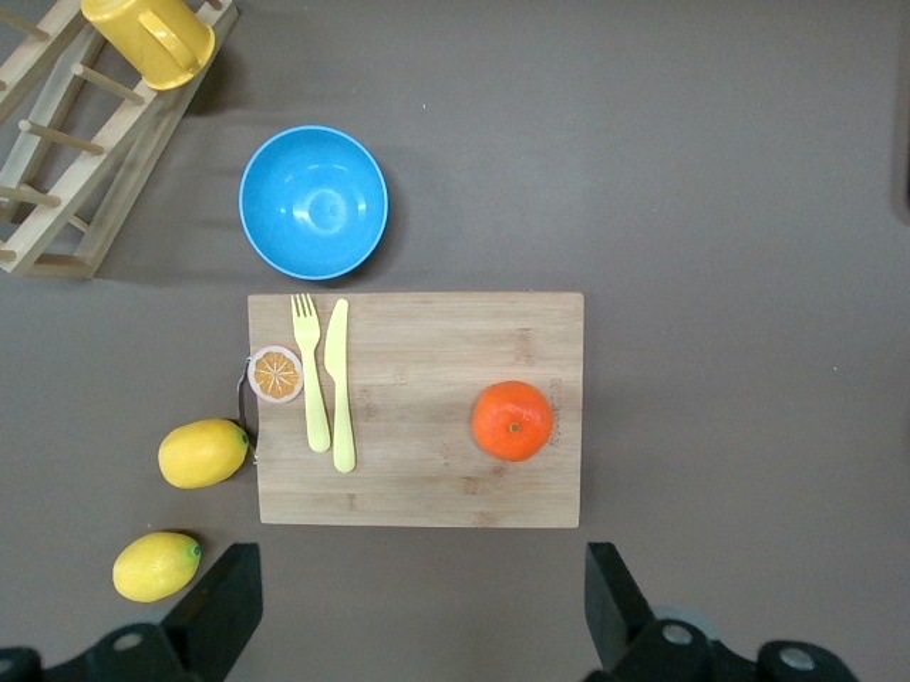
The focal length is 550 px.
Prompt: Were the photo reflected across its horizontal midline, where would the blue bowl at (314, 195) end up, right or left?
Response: left

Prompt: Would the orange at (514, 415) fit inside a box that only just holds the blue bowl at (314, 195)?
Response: yes

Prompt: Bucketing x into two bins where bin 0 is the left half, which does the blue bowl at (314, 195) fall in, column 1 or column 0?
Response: column 0

